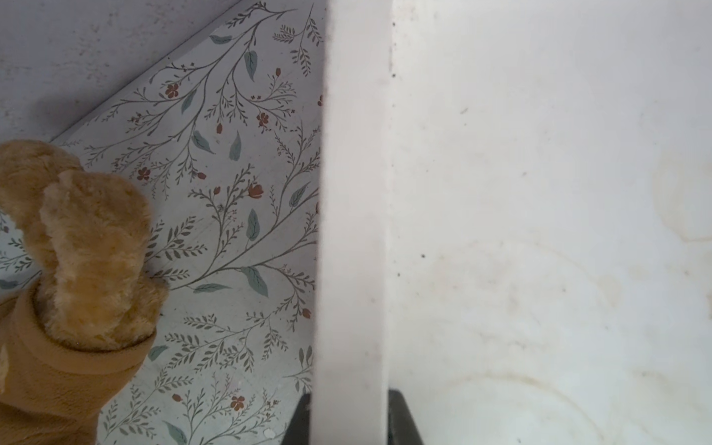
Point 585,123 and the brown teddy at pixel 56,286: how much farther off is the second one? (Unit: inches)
6.4 in
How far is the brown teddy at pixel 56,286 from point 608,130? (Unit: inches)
13.8 in
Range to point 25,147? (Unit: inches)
11.3 in
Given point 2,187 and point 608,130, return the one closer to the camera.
point 608,130
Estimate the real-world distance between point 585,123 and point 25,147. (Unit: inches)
15.6 in
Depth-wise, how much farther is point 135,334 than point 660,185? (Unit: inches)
8.2 in
